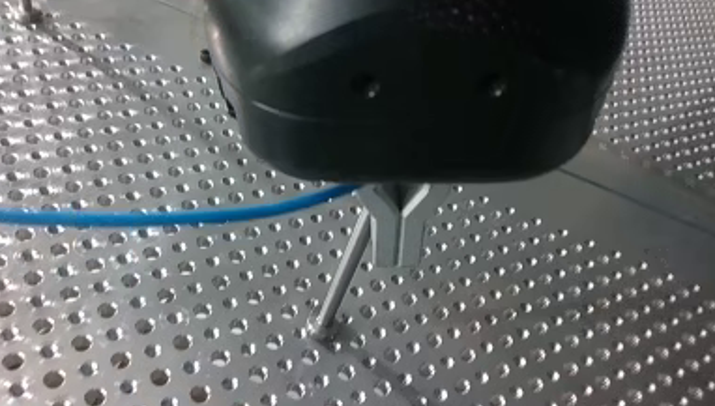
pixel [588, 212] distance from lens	426 millimeters
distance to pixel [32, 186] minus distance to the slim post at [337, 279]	46 millimeters
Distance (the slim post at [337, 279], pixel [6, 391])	150 millimeters
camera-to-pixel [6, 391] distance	240 millimeters
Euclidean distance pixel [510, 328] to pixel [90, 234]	240 millimeters
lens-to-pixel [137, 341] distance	270 millimeters
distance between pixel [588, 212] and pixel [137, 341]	323 millimeters
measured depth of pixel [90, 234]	303 millimeters
